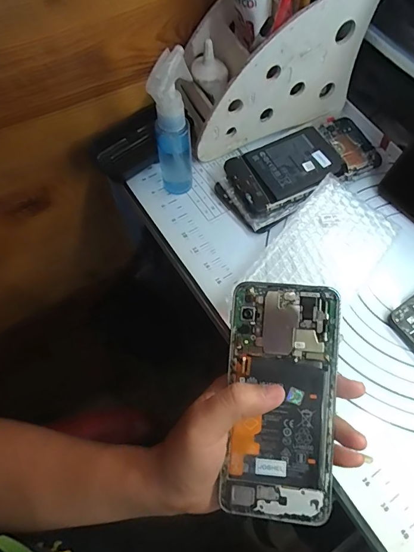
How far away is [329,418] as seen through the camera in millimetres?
264

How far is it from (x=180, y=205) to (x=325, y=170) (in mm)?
150

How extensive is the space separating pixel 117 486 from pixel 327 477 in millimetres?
150

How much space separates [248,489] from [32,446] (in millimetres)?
178

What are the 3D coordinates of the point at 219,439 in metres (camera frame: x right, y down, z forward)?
(0.009, 0.107, 0.257)

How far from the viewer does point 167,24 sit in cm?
36.3

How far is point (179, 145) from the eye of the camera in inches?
13.75

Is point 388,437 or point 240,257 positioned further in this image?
point 240,257

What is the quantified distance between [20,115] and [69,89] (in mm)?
48

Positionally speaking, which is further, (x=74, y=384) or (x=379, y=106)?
(x=74, y=384)

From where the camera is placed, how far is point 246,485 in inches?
10.68

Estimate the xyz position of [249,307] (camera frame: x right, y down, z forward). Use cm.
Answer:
(3.1, 2.3, 28.3)

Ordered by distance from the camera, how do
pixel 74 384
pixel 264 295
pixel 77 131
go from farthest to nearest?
pixel 74 384
pixel 77 131
pixel 264 295

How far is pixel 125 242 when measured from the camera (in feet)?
1.79

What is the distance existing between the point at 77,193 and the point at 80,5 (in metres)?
0.19

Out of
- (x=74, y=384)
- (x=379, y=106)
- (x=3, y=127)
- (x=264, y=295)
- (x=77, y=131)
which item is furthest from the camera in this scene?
(x=74, y=384)

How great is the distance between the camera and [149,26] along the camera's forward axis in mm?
356

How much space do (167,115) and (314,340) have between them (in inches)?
8.23

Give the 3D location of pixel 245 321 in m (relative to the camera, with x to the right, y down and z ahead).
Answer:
(0.028, 0.032, 0.282)

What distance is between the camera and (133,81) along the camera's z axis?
1.273 feet

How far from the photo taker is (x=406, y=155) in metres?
0.36

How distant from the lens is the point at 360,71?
1.357 feet

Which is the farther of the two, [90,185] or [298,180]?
[90,185]
